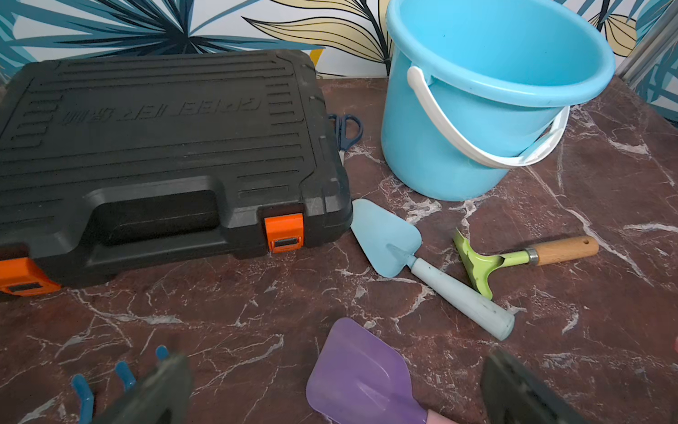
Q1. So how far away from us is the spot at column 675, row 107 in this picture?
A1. 59.5 cm

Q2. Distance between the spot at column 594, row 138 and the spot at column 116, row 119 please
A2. 69.0 cm

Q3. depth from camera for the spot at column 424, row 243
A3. 37.1 cm

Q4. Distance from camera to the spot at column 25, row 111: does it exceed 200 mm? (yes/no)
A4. yes

